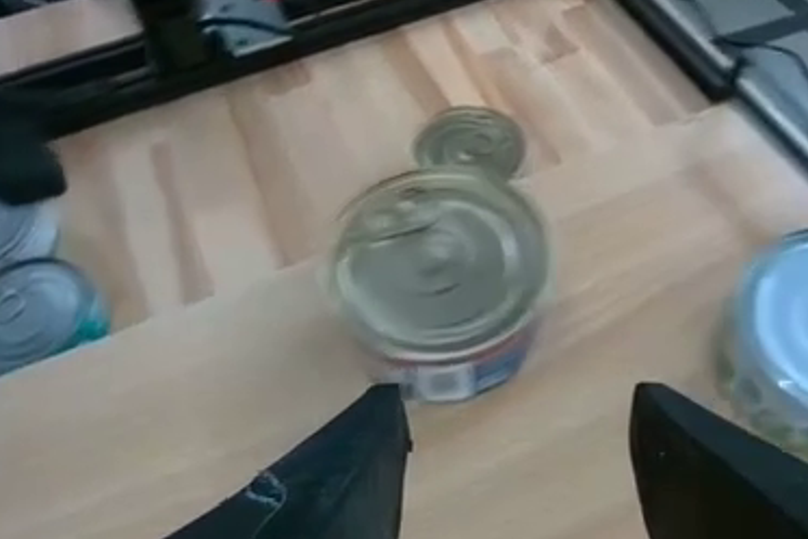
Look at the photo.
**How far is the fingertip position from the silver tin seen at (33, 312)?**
approximately 0.439 metres

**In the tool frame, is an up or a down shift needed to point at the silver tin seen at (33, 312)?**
down

